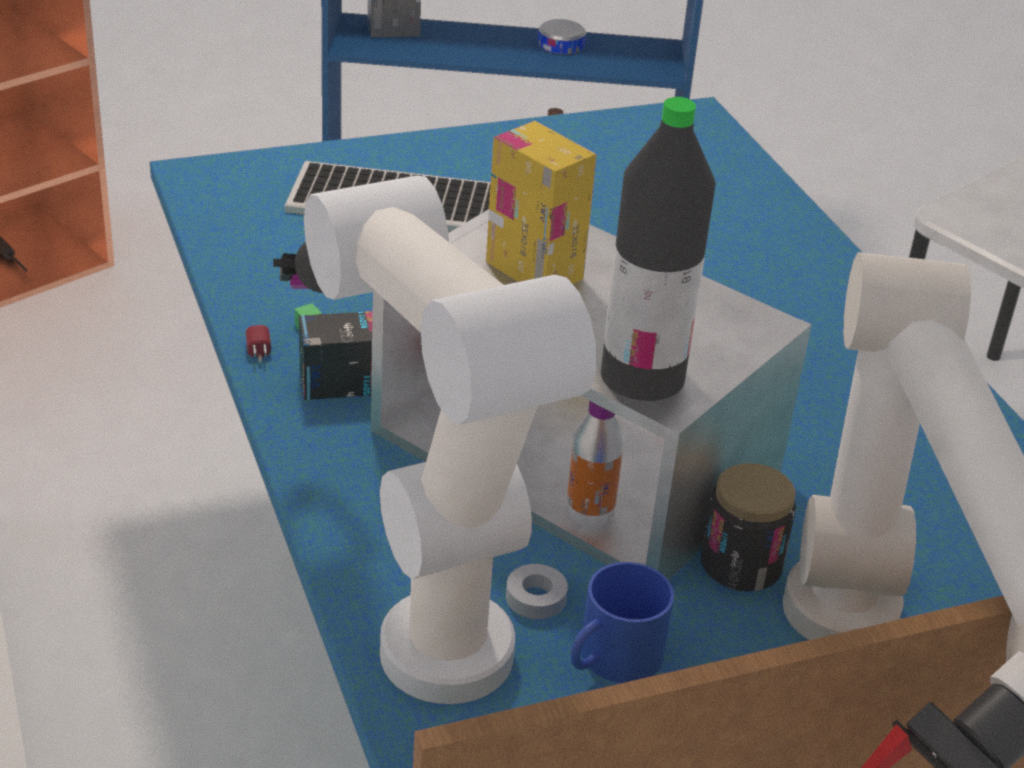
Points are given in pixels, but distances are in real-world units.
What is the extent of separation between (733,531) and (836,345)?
1.696ft

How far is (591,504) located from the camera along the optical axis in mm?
1814

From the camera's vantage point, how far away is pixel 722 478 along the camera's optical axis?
1758mm

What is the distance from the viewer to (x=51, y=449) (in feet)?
9.48

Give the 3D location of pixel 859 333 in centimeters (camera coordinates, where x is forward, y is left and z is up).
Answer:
(155.9, -32.5, 4.7)

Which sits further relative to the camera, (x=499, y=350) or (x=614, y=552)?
(x=614, y=552)

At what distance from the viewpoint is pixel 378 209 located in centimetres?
157.1

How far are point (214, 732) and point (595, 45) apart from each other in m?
1.41

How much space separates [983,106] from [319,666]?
249.7 centimetres

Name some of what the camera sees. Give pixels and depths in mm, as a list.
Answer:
- mug [622, 638]: 1633 mm

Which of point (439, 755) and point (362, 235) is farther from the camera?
point (362, 235)

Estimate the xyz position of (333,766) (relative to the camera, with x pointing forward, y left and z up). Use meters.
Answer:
(2.369, 0.254, -0.544)

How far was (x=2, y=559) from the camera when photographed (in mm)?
2663

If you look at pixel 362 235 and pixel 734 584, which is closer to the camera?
pixel 362 235

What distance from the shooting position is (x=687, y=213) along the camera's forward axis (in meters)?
1.56

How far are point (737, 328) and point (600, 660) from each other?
1.300ft

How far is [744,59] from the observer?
4323mm

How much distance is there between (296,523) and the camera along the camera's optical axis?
1.83 meters
